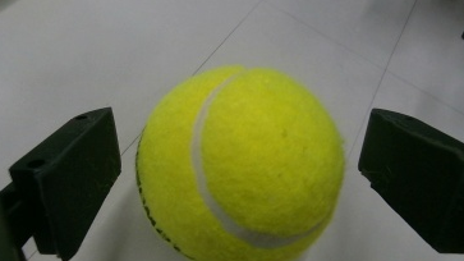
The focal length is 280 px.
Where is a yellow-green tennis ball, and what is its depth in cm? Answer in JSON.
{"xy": [239, 161], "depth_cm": 6.3}
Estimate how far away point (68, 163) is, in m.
0.069
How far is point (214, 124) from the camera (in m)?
0.066
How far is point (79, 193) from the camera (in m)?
0.074
